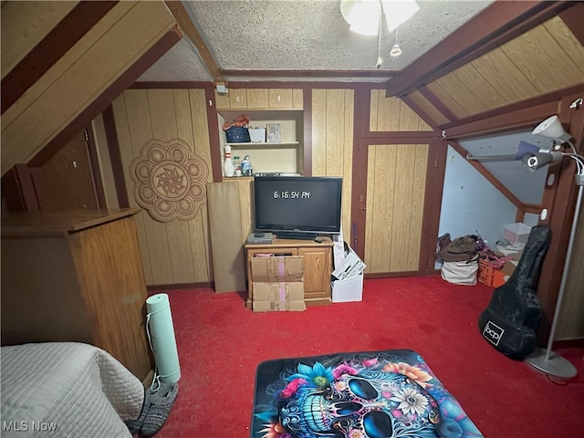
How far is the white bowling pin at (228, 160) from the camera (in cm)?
264.6
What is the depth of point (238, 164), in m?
2.807
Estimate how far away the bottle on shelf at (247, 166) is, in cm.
272.7
